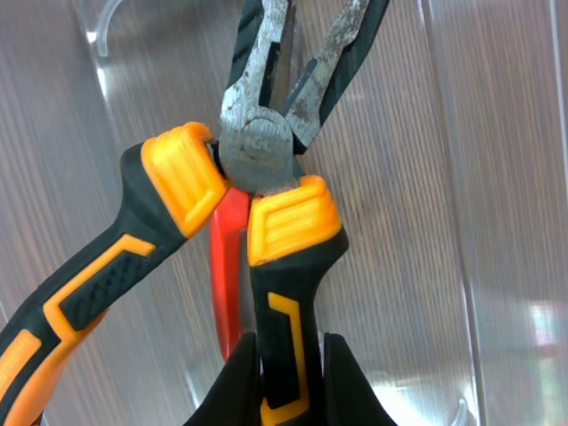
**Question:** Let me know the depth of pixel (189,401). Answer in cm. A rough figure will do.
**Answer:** 23

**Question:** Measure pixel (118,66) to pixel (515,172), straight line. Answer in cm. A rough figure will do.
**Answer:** 20

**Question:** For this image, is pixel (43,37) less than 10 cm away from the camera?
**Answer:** No.

